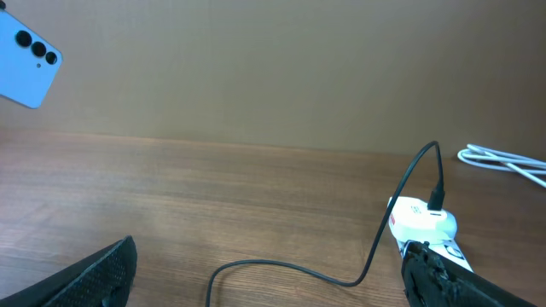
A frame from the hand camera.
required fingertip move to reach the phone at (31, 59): left 237 mm, up 43 mm, forward 211 mm
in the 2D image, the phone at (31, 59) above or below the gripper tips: above
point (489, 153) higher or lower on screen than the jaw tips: higher
